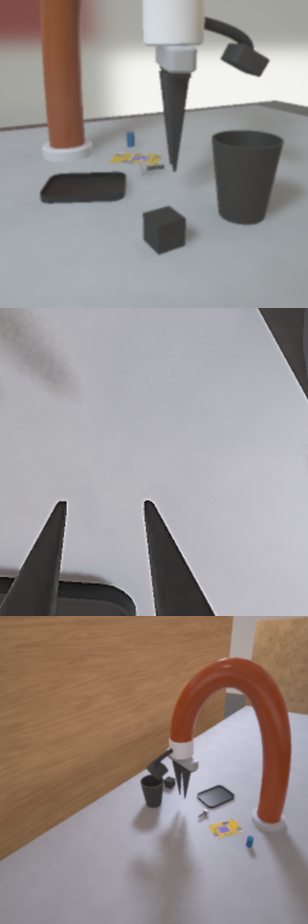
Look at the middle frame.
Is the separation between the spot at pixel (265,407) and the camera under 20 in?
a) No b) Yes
b)
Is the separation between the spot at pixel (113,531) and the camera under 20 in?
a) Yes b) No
a)
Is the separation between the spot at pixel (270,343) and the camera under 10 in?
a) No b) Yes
b)
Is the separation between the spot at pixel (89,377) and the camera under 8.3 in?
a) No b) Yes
b)
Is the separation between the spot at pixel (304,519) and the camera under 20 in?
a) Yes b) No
a)
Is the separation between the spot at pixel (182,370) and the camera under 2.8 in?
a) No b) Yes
a)
